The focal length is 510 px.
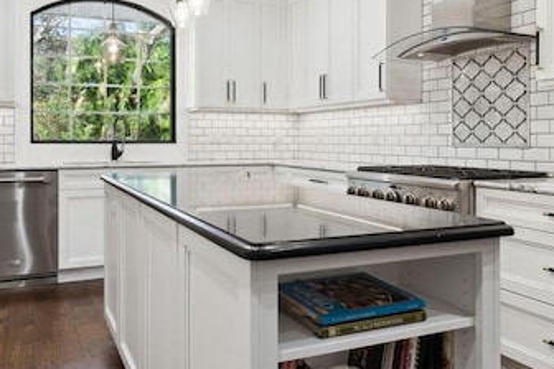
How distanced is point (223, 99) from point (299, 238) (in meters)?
3.79

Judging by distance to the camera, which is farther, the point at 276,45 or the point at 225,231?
the point at 276,45

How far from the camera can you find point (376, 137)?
4300 mm

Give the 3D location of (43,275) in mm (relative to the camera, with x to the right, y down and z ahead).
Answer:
(-1829, 708, 3879)

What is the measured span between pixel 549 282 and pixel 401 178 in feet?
3.09

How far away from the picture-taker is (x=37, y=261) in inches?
150

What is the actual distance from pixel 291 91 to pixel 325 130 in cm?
52

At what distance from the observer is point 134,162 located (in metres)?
4.62

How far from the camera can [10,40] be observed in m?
3.77

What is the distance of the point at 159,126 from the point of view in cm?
486

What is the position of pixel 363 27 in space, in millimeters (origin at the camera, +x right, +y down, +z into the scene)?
(662, -1233, 3912)

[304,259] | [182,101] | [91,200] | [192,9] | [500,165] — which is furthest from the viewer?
[182,101]

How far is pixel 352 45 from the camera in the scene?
4.06 metres

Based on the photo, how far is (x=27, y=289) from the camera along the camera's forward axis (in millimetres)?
3798

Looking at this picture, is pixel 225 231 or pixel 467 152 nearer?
pixel 225 231

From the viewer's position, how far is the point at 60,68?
4.43 meters

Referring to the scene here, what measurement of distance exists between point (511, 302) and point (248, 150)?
3.14m

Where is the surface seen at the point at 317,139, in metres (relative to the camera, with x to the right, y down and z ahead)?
(0.39, -0.47, 5.15)

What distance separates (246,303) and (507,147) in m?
2.64

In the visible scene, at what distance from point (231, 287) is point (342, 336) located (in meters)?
0.27

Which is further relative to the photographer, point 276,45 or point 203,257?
point 276,45

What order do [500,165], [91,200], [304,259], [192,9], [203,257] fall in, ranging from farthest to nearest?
[91,200]
[500,165]
[192,9]
[203,257]
[304,259]

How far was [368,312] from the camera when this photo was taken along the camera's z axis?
1233mm
